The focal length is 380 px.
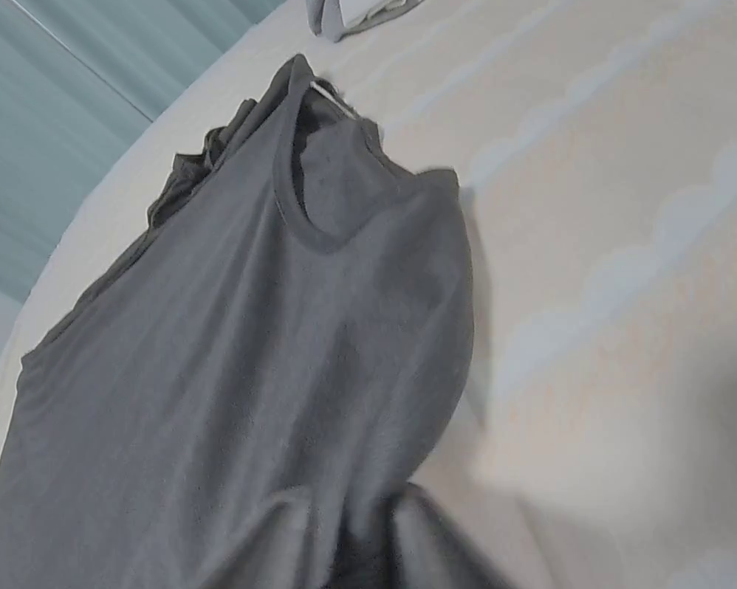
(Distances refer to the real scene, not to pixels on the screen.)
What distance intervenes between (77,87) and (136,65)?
11.33 inches

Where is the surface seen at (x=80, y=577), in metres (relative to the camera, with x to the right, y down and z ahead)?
(-0.174, 0.177, 0.165)

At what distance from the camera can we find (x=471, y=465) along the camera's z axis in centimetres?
10.0

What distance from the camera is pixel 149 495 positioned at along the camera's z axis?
170 mm

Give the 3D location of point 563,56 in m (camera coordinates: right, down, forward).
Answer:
(0.098, -0.116, 0.160)

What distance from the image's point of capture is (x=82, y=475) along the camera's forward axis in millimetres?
218

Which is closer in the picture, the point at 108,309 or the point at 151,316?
the point at 151,316

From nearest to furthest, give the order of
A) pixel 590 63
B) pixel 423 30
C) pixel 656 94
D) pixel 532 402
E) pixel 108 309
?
pixel 532 402 → pixel 656 94 → pixel 590 63 → pixel 423 30 → pixel 108 309

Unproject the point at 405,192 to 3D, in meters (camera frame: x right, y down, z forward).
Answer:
(0.016, -0.044, 0.162)

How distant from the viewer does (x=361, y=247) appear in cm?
16.4

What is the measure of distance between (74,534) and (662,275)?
33.8 cm

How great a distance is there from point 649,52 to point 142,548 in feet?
1.093

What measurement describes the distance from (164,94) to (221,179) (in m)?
1.483

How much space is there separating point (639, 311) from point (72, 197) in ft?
7.252

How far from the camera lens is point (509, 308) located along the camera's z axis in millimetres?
117

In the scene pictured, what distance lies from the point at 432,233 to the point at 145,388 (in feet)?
0.674

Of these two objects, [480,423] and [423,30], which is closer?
[480,423]

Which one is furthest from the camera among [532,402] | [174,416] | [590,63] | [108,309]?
[108,309]

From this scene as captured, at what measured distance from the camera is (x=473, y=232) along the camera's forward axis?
0.149 m

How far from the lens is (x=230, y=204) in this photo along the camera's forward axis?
0.285m

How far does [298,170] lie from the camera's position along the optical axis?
0.732 ft

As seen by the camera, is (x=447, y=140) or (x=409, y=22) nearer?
(x=447, y=140)

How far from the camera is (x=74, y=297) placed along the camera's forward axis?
0.473 meters
